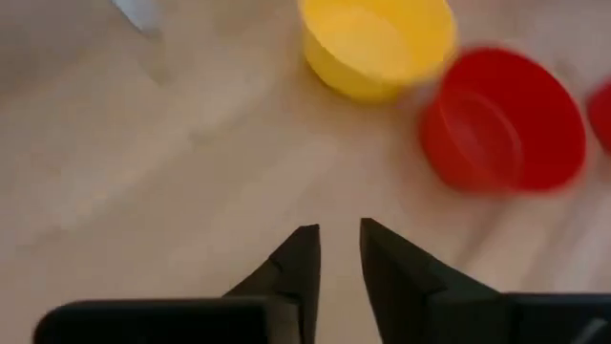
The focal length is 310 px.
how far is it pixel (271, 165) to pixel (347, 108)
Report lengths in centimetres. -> ~7.8 centimetres
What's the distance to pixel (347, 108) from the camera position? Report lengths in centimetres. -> ~24.3 centimetres
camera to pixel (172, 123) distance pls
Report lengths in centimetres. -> ~20.9 centimetres
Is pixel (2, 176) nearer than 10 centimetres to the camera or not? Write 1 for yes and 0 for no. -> 0
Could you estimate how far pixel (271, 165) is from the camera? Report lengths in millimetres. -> ~215 millimetres
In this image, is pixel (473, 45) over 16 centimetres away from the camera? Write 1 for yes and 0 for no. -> 1
